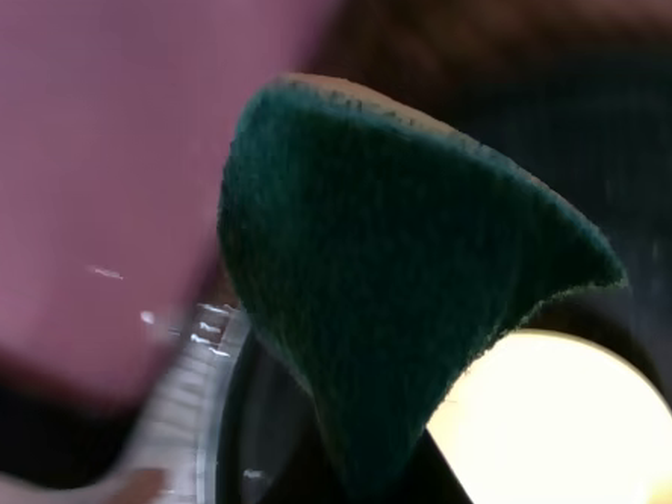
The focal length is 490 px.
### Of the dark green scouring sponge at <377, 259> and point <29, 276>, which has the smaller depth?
The dark green scouring sponge at <377, 259>.

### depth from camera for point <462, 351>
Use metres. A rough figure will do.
0.07 metres.

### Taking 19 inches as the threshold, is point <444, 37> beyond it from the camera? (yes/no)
No.

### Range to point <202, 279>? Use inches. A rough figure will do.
8 inches.

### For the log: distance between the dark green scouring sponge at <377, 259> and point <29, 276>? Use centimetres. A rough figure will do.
17 centimetres.

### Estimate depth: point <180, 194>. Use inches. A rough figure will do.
8 inches.

